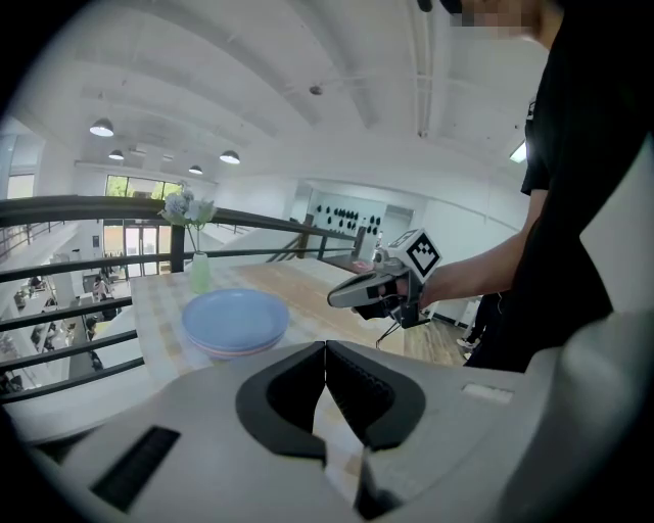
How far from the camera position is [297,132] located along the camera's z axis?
11.085 ft

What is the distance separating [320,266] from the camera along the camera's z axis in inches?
46.10

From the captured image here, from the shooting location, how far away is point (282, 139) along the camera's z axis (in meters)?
3.583

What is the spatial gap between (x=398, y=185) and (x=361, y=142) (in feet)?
4.206

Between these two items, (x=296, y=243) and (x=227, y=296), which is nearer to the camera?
(x=227, y=296)

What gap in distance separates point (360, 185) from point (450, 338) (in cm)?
333.6

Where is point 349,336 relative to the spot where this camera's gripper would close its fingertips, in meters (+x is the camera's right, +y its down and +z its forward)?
(0.063, 0.167, 0.326)

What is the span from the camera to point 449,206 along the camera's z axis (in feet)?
7.864

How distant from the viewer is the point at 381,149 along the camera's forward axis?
2698 mm

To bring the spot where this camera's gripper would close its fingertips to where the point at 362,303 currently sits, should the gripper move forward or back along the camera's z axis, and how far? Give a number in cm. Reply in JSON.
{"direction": "forward", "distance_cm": 11.7}

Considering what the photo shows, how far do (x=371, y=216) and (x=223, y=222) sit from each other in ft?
14.800

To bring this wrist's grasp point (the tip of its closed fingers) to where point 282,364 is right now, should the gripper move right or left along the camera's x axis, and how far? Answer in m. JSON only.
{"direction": "left", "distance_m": 0.030}

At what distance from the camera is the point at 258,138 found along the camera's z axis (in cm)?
365.0

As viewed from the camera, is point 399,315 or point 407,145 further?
point 407,145

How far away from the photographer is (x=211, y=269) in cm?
60.7

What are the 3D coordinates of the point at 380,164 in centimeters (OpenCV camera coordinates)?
(111.6, -201.9, 277.6)

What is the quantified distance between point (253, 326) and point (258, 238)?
103.16 inches

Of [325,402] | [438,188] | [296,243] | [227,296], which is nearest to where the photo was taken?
[325,402]

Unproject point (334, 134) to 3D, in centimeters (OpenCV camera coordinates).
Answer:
(20.0, -304.0, 303.1)

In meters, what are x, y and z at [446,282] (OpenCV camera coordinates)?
(0.228, 0.037, 0.251)

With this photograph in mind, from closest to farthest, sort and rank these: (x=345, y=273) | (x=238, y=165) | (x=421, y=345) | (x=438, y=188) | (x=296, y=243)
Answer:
(x=345, y=273), (x=421, y=345), (x=438, y=188), (x=296, y=243), (x=238, y=165)

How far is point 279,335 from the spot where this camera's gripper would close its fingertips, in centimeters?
27.4

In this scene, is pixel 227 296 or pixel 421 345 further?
pixel 421 345

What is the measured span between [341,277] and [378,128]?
3.551 m

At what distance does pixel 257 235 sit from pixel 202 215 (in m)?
2.488

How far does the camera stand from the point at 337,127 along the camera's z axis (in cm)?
296.6

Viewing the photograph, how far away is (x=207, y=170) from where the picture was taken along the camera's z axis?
467.6 centimetres
